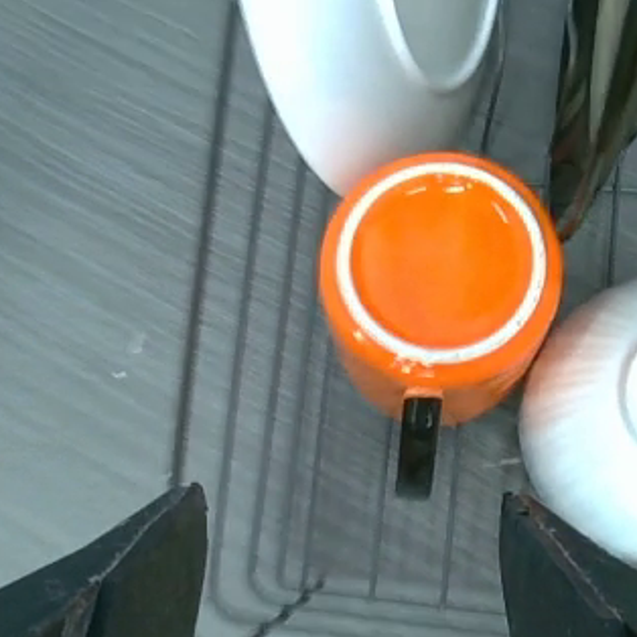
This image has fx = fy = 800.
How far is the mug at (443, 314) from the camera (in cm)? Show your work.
Actual size ≈ 8.0 cm
Edges: (342, 358), (560, 264)
Size in the image = √((560 − 342)² + (358 − 264)²) = 237 px
Depth = focal length × actual size / size in the image = 800 × 8.0 / 237 = 27.0 cm
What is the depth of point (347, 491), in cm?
36.7
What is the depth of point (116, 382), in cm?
38.7
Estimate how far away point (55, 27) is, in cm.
41.7
